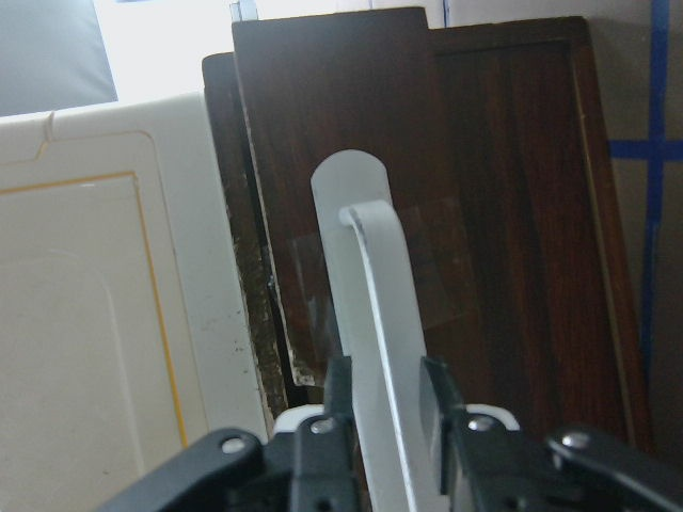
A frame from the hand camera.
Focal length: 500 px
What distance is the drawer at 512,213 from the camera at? It's 26.2 centimeters away.
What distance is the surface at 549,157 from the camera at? It's 26.5 centimeters away.
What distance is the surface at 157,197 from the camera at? It's 24.1 centimeters away.
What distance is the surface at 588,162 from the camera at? It's 26.8 centimeters away.
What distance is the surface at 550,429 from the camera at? It's 26.6 centimeters away.
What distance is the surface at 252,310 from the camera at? It's 23.9 centimeters away.
